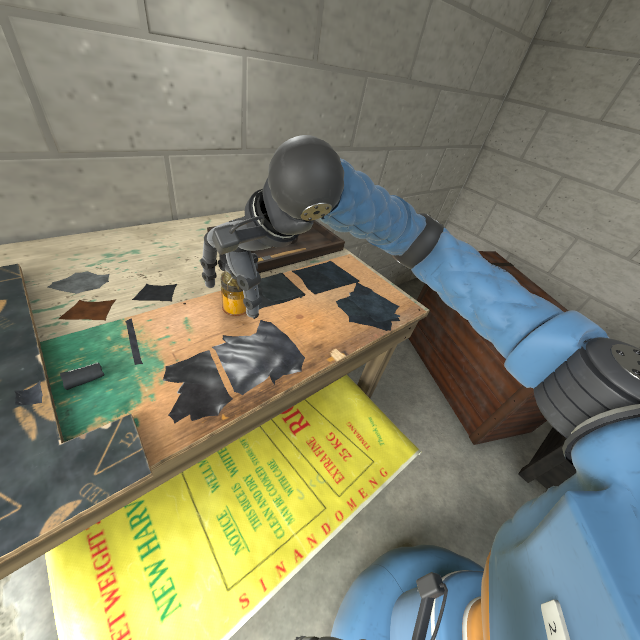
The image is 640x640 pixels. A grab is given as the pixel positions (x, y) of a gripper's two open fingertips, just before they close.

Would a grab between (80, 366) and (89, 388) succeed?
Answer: Yes

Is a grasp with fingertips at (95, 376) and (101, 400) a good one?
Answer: No

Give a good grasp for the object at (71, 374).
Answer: [[73, 367], [81, 393]]

